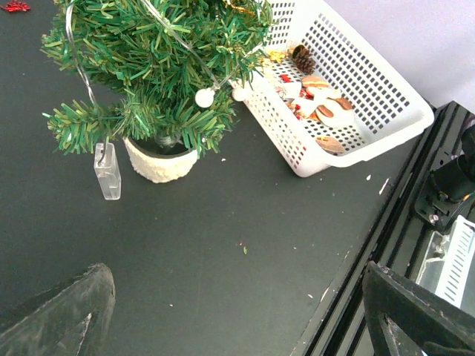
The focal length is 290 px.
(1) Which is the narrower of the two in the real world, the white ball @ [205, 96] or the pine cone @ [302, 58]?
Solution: the white ball
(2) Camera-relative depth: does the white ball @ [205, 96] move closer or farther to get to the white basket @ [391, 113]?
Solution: farther
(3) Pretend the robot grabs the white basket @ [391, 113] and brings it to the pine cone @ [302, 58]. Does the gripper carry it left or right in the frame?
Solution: left
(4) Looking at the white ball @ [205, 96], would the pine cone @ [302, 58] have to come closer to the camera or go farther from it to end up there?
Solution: closer
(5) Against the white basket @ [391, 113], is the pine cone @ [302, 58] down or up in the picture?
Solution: up
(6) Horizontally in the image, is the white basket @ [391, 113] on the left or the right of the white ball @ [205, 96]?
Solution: right
